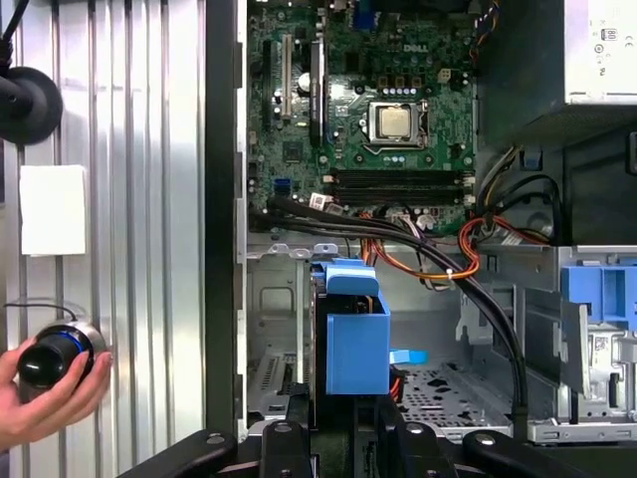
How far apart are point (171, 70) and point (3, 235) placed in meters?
0.263

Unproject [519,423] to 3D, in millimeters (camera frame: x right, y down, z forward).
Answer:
(142, 127, 276)

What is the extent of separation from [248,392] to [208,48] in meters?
0.256

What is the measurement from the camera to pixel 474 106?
43.1 cm

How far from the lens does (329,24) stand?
0.419m

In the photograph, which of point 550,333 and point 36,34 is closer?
point 550,333

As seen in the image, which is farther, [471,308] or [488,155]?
[488,155]

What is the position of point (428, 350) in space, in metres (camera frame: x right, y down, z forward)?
(0.123, 0.119, 0.440)

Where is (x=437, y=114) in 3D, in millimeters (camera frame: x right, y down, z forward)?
(128, -140, 424)

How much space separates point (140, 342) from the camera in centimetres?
43.2

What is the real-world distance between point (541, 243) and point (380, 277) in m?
0.178

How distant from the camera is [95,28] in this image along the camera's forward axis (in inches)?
16.95

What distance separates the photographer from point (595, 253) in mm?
281

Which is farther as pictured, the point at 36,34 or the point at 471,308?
the point at 36,34

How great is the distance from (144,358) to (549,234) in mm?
470

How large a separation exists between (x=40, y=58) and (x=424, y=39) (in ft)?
1.381

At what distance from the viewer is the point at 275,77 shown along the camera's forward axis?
415 mm

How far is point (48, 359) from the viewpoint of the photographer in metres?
0.382

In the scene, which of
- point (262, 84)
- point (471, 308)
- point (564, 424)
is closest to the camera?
point (564, 424)

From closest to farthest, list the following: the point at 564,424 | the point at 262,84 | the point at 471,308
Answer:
the point at 564,424
the point at 471,308
the point at 262,84

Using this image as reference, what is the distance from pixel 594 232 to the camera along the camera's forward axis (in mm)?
388

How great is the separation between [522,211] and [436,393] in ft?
0.731

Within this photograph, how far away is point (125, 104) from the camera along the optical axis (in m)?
0.431
